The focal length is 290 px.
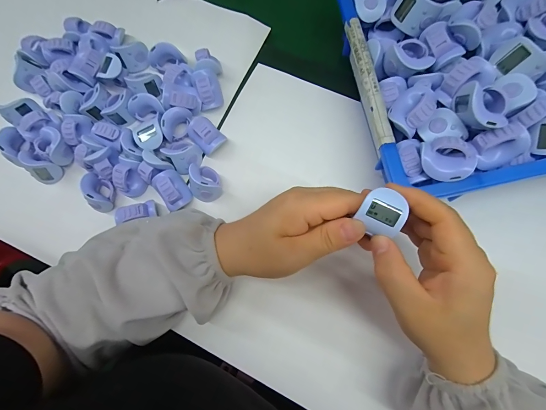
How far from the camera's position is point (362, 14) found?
0.953ft

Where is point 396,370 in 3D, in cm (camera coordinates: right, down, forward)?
(10.9, 14.6, 25.2)

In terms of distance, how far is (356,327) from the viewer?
10.69 inches

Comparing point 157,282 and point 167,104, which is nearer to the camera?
point 157,282

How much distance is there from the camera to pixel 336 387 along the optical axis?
10.22 inches

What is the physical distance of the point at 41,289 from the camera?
0.765 feet

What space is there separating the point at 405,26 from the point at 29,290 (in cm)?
41.2

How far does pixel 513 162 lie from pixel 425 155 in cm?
8.1

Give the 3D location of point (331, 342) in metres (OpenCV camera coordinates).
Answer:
(0.056, 0.131, 0.273)

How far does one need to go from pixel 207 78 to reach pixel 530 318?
1.685ft

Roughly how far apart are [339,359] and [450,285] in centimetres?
13.9

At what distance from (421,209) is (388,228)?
24 millimetres

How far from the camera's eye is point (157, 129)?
30.3 centimetres

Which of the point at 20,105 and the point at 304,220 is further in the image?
the point at 20,105

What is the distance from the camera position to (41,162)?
311 mm

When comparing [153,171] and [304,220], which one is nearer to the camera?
[304,220]

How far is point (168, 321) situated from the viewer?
10.18 inches

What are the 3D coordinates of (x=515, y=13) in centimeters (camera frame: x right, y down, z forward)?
(21.5, -17.1, 25.5)

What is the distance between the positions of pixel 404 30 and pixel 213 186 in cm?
24.5

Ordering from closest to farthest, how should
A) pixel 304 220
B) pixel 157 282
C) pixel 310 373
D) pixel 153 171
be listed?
pixel 304 220 < pixel 157 282 < pixel 310 373 < pixel 153 171

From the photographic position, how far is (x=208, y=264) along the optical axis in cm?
22.3

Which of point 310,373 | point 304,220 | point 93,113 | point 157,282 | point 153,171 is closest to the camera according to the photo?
point 304,220

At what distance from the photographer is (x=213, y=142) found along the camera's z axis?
12.18 inches
